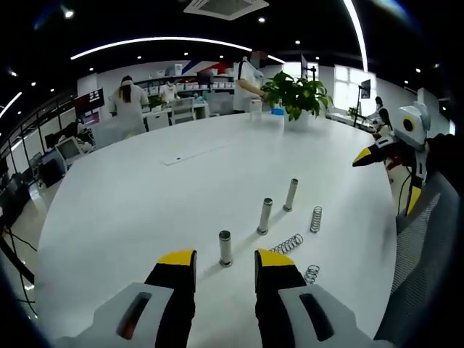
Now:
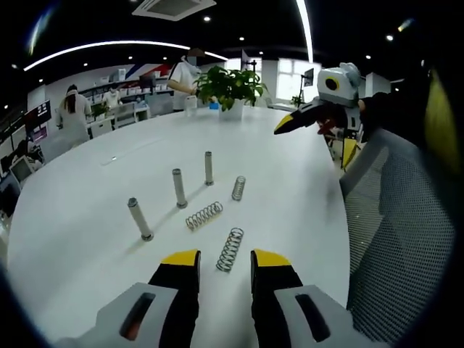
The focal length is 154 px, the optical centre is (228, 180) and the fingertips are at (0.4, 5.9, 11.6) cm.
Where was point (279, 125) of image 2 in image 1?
[358, 158]
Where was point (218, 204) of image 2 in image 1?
[299, 236]
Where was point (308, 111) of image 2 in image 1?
[384, 147]
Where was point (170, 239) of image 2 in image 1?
[248, 268]
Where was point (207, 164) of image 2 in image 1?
[291, 191]
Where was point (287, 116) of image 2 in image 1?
[365, 149]
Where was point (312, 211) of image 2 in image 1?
[371, 249]
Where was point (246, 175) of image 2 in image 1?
[322, 205]
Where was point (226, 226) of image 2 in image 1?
[304, 261]
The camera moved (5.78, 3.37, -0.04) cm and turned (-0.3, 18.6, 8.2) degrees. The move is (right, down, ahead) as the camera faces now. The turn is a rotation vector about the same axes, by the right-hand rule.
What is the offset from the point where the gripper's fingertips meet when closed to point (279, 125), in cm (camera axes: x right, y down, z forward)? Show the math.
Same point in image 1: (358, 158)
Lens distortion: too large to triangulate
Depth ≈ 26.6 cm
Right of the camera ≈ 9.6 cm
Down from the camera ≈ -10.3 cm
From the fingertips = (right, down, depth) - fingertips = (9.6, -10.3, 26.6) - (0.4, 5.9, 11.6) = (9.2, -16.2, 15.0) cm
If I closed now, would that point be between the fingertips? no
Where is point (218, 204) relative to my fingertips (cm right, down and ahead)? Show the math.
Same point in image 1: (299, 236)
Lens distortion: too large to triangulate
Depth ≈ 22.7 cm
Right of the camera = (x - centre x) × depth / focal length = (218 - 228) × 22.7 / 154 = -1.5 cm
Down from the camera = (y - centre y) × depth / focal length = (204 - 180) × 22.7 / 154 = 3.5 cm
From the fingertips = (right, down, depth) - fingertips = (-1.5, 3.5, 22.7) - (0.4, 5.9, 11.6) = (-1.9, -2.4, 11.1) cm
If I closed now, would that point be between the fingertips? no
